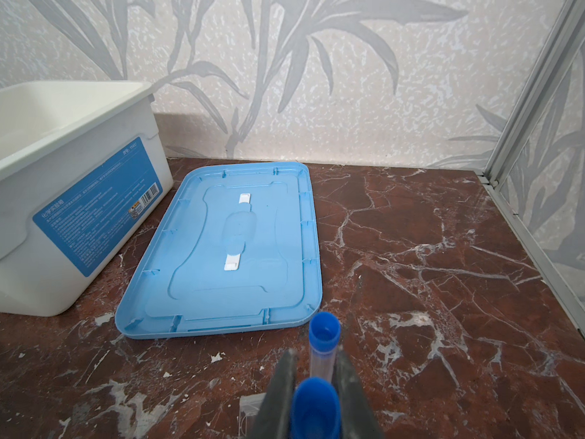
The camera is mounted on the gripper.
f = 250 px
The distance from the blue label seen at (90, 217) to the blue lid seen at (229, 269) is 19 centimetres.
The object referred to as the blue label is roughly 17 centimetres long.
As far as I can tell, the white bin is 29 centimetres from the camera.
